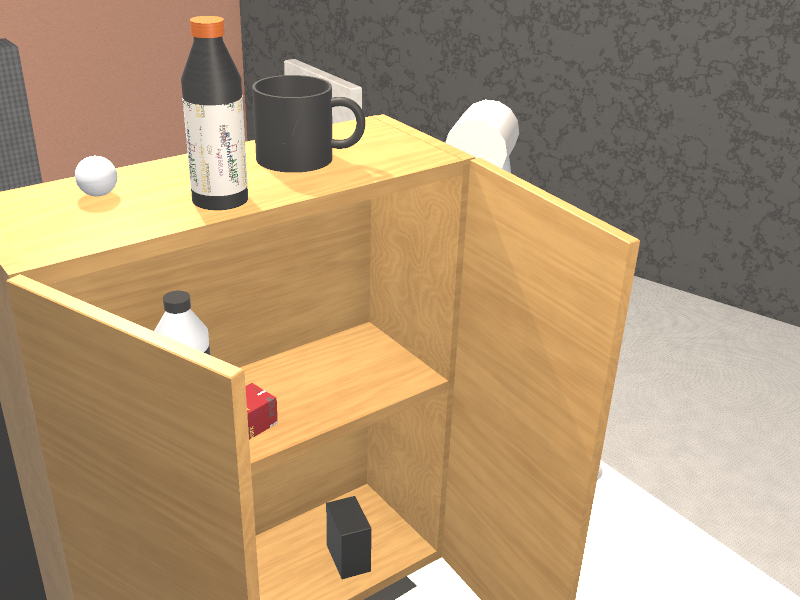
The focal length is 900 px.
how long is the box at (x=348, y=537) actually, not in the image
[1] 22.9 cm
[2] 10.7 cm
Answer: 2
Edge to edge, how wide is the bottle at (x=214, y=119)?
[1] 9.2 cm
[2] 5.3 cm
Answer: 2
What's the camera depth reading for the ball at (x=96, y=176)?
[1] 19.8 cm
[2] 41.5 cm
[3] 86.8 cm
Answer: 3
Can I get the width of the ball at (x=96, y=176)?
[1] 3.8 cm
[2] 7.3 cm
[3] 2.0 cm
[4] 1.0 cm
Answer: 1
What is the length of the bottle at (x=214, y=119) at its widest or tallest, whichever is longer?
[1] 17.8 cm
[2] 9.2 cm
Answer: 1
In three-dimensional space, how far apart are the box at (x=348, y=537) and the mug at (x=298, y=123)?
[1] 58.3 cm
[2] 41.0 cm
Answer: 1
